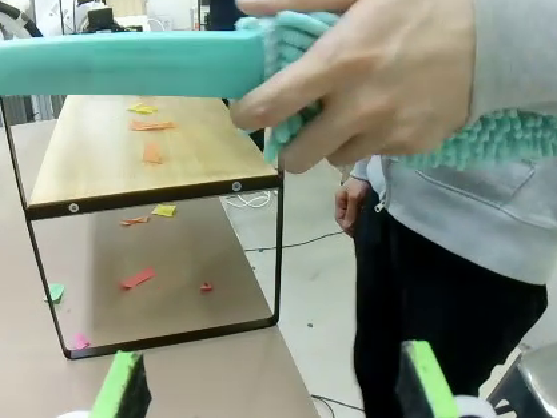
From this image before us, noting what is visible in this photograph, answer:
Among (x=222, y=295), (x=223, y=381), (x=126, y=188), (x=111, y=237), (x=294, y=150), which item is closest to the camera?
(x=294, y=150)

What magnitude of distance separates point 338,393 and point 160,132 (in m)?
1.201

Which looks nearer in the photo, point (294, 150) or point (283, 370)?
point (294, 150)

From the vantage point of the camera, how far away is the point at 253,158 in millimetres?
418

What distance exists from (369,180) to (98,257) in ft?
1.400

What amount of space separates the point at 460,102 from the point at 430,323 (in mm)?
510

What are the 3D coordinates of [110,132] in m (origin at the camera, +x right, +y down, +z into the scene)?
(-0.176, -0.081, 0.481)

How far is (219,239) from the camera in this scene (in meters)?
0.608

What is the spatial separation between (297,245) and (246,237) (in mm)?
235

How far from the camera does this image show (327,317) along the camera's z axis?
5.809 feet

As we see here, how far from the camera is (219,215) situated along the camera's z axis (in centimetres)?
66.2

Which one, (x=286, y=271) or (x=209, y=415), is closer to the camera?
(x=209, y=415)

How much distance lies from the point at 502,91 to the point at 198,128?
35.1 centimetres

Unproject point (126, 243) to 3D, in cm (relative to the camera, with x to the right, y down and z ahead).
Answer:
(-19.4, 4.4, 59.2)

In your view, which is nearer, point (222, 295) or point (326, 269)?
point (222, 295)

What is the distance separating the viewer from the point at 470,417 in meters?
0.096

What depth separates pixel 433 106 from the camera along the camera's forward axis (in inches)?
7.75

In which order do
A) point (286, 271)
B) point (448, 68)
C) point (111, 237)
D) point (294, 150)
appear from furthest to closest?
point (286, 271) → point (111, 237) → point (294, 150) → point (448, 68)

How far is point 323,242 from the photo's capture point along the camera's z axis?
7.315ft

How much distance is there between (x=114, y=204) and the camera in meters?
0.356

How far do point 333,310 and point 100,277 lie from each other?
1.375 metres

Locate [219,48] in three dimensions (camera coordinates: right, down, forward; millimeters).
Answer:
(-25, -70, 201)

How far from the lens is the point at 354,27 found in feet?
0.605
